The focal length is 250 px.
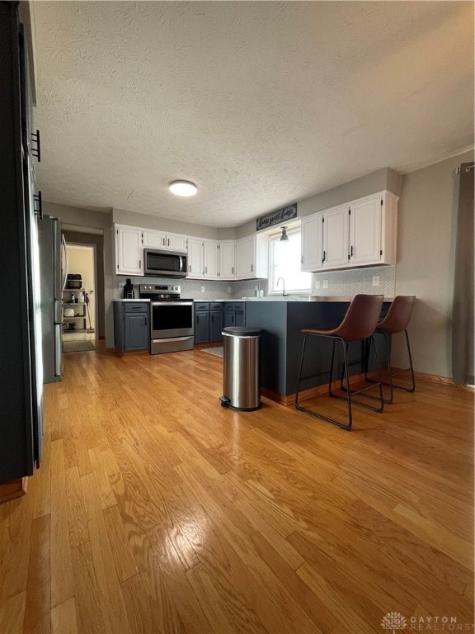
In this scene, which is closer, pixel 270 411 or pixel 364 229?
pixel 270 411

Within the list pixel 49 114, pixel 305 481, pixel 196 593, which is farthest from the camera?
pixel 49 114

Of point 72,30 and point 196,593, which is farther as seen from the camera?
point 72,30

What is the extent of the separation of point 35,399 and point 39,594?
29.2 inches

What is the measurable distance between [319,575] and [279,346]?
151 cm

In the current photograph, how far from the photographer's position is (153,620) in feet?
2.30

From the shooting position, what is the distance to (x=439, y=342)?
2896 mm

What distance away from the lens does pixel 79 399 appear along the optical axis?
2320 millimetres

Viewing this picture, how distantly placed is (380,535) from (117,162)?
151 inches

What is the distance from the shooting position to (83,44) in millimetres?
1570

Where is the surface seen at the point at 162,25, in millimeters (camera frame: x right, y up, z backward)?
(-430, 1679, -1444)

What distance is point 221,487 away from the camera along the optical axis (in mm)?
1217

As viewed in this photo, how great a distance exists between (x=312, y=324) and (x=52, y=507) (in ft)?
6.91

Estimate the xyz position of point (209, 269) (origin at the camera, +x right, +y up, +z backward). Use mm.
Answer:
(-620, 1033, -5465)

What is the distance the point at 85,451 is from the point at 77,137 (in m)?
2.84

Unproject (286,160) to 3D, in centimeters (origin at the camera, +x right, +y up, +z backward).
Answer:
(56, 179, -287)

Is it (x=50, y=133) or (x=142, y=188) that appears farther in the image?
(x=142, y=188)

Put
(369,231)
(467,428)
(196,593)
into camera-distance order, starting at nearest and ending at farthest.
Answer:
(196,593) → (467,428) → (369,231)

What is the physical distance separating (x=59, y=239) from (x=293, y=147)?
2644 millimetres

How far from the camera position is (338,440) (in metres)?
1.64

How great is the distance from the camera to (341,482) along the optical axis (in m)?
1.25

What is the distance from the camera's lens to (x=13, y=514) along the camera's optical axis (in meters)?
1.05

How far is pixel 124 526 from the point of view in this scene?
1.00 metres
